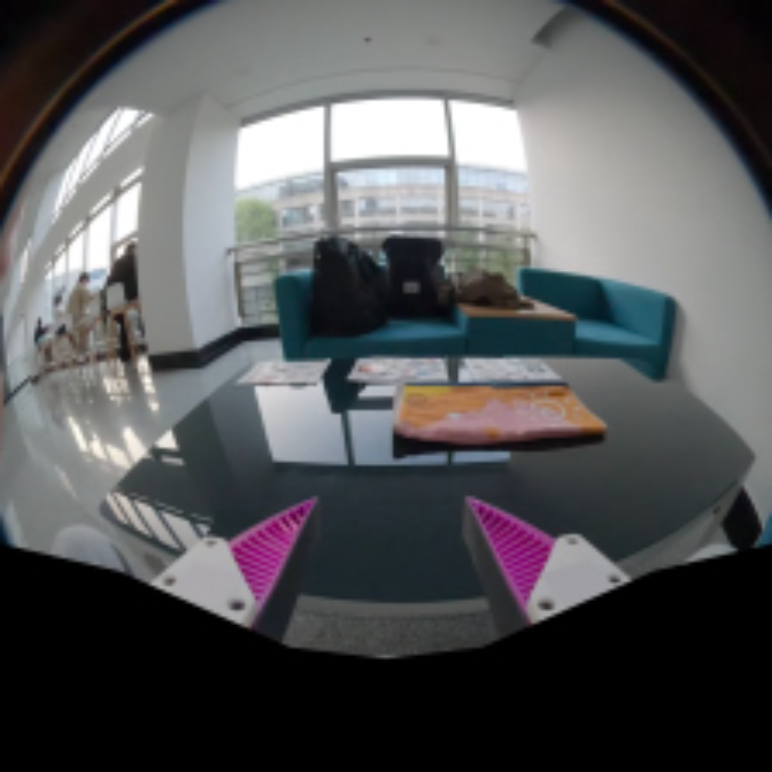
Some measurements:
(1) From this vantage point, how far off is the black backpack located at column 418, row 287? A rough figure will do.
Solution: 1408 mm
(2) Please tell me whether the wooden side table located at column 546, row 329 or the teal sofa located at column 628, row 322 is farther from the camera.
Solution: the teal sofa
